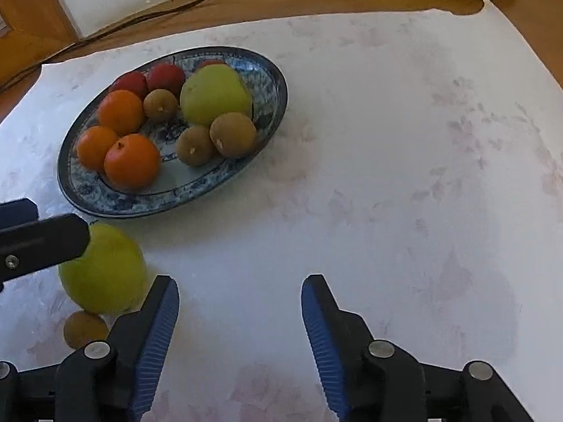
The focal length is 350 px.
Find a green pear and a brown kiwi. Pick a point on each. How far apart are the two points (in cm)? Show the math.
Green pear: pixel (214, 91), depth ≈ 19.9 cm
Brown kiwi: pixel (195, 149), depth ≈ 20.2 cm
Offset across the image ≈ 3.7 cm
Depth offset = 20.2 − 19.9 = 0.3 cm
Distance = √(offset across the image² + depth offset²) = √(3.7² + 0.3²) = 3.7 cm
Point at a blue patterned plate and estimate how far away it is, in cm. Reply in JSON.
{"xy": [177, 184], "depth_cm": 20.9}
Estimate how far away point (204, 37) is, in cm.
35.4
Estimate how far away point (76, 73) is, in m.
0.386
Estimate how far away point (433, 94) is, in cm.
20.7
